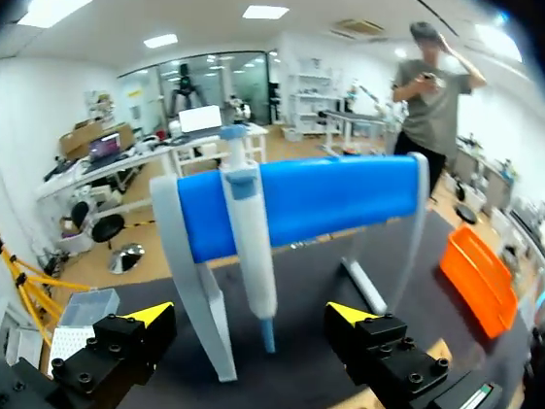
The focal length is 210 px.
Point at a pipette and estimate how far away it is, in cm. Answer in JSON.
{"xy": [248, 231], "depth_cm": 13.3}
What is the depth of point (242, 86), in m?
4.49
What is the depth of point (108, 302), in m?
0.34
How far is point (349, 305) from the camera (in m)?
0.33
